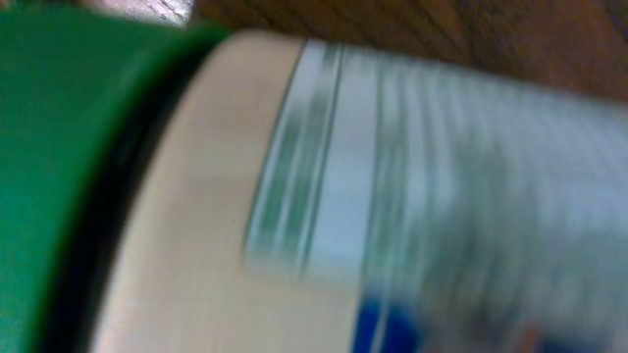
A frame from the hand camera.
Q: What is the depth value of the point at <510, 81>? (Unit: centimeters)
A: 6.4cm
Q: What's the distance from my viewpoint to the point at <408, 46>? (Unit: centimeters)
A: 6.3cm
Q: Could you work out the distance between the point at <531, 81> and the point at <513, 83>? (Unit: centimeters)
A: 0.3cm
